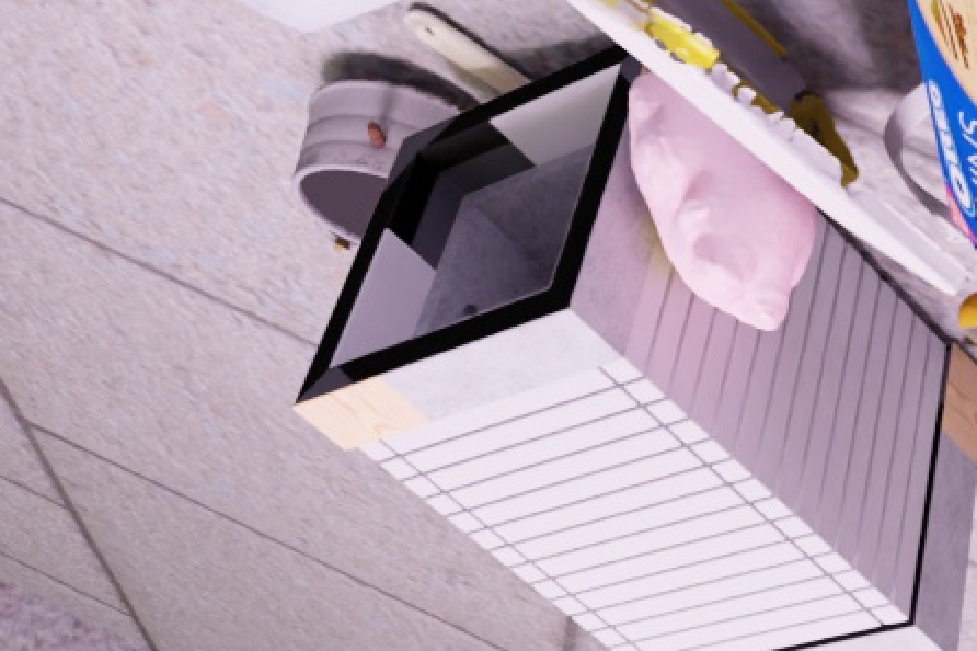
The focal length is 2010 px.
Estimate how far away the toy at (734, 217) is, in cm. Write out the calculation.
Endpoints: (626, 118), (807, 270)
Physical span ≈ 8.6 cm
Span in pixels = √((807 - 626)² + (270 - 118)²) = 236 px
Depth = focal length · physical span / span in pixels = 2010 · 8.6 / 236 = 73.2 cm
